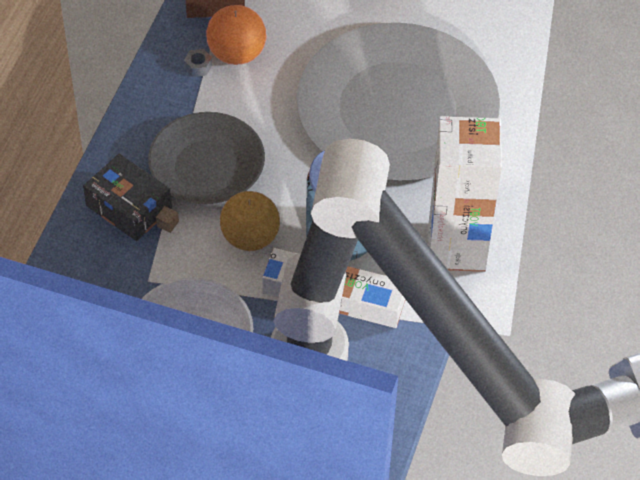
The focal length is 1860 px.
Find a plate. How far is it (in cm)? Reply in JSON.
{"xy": [207, 157], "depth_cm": 237.1}
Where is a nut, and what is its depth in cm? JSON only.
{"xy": [199, 68], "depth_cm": 244.0}
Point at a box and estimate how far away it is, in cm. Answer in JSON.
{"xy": [127, 196], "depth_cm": 228.4}
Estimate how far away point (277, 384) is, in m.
1.757
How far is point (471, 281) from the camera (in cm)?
227.2
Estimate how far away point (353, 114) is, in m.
2.415
